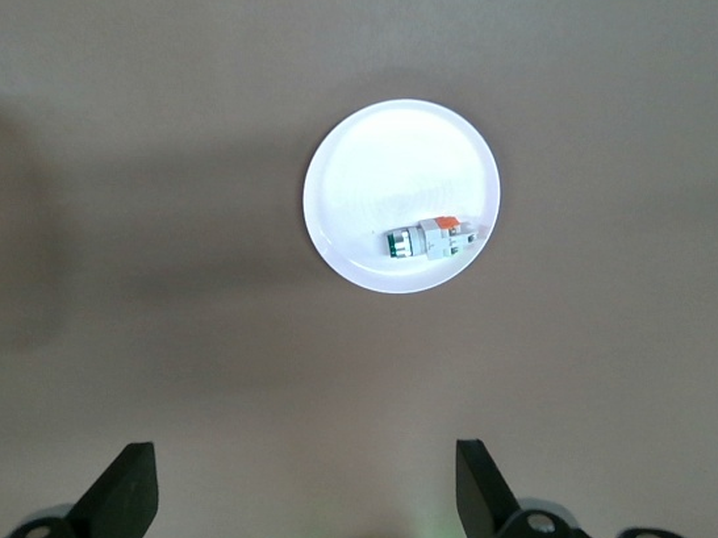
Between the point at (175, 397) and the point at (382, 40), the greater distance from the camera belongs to the point at (175, 397).
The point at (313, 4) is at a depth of 43.3 centimeters.
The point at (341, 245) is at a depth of 50.3 centimeters.
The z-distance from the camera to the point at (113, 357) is 54.0 centimeters.
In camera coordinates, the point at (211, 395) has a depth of 56.2 centimeters.
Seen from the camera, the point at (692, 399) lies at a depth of 59.3 centimeters.
